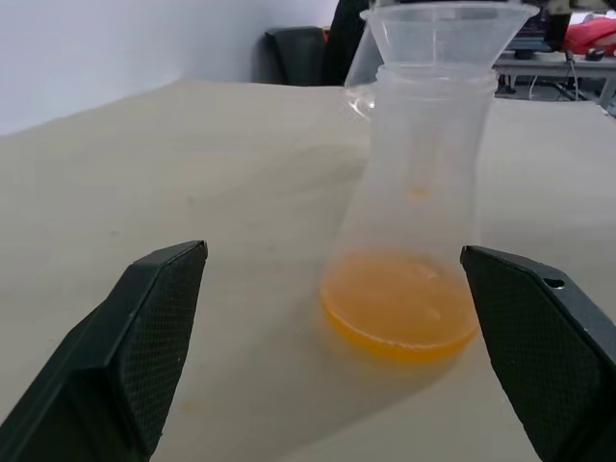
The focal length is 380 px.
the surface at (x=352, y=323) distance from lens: 19.6 cm
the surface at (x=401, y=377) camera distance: 17.3 cm
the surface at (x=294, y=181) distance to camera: 36.6 cm
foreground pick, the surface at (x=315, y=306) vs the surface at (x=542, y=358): The surface at (x=542, y=358)
